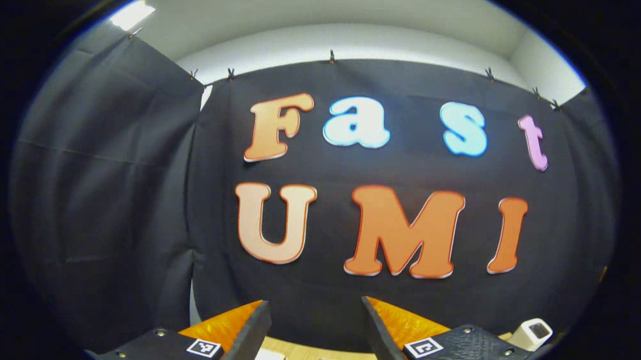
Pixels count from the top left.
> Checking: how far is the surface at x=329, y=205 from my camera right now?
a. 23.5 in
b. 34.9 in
a
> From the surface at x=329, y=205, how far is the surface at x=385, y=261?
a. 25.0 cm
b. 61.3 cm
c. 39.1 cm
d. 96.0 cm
a
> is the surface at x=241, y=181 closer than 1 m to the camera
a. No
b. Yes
b
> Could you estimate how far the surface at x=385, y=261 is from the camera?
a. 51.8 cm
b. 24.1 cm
a
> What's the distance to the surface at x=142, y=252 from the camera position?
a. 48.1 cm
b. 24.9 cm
a
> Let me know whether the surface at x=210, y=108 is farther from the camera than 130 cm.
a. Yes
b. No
b
